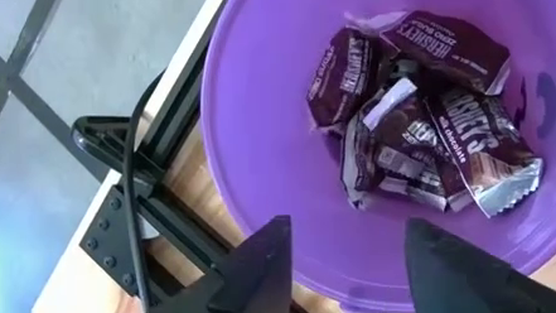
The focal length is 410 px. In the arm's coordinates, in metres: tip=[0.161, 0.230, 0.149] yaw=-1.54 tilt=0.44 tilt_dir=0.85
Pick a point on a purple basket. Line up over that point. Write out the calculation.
Purple basket: at (271, 184)
Where the gripper would land: (406, 185)
Error right in the image ≈ -0.055 m
Error up in the image ≈ 0.005 m
Image right, in the arm's axes = (cos(yaw), sin(yaw)) = (cos(-1.54), sin(-1.54)) = (0.031, -1.000)
Image up, in the arm's axes = (-sin(yaw), cos(yaw)) = (1.000, 0.031)
Move = error right · image right + error up · image up = -0.055 · (0.031, -1.000) + 0.005 · (1.000, 0.031) = (0.003, 0.055) m
Target = tip + move = (0.161, 0.230) + (0.003, 0.055) = (0.164, 0.285) m
Distance to move = √(0.003² + 0.055²) = 0.055 m
Already lined up (within 0.02 m)? 0.055 ≥ 0.02, so no
